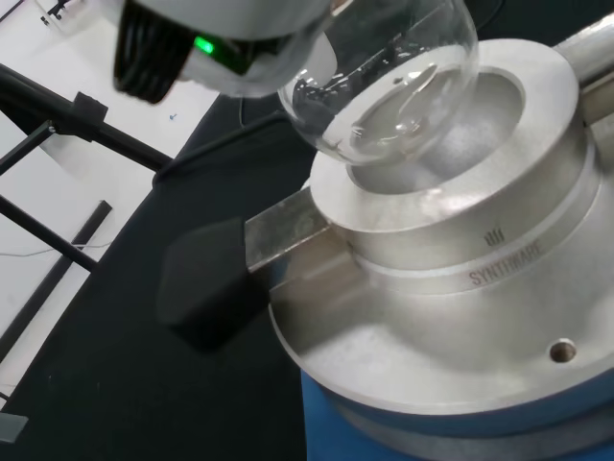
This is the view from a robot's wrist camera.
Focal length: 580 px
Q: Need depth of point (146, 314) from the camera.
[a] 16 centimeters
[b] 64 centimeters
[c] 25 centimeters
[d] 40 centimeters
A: [d] 40 centimeters
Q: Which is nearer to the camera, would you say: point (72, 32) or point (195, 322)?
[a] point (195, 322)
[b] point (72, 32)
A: [a] point (195, 322)
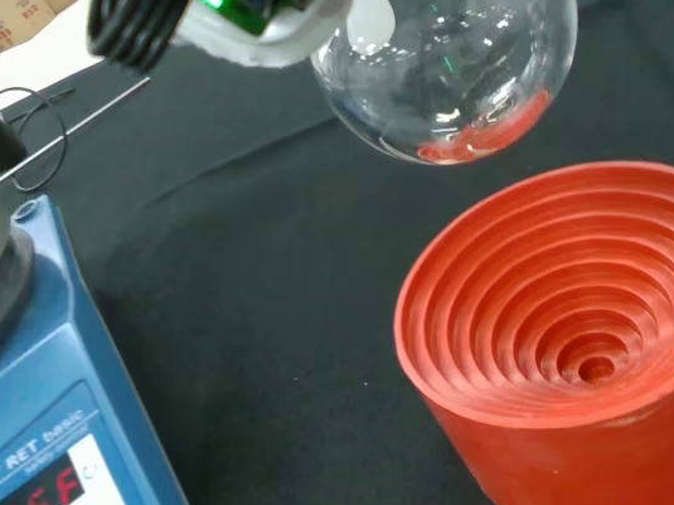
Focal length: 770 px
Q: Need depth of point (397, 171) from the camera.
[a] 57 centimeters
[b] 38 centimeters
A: [b] 38 centimeters
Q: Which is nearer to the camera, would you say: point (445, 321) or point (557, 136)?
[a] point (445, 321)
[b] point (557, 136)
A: [a] point (445, 321)
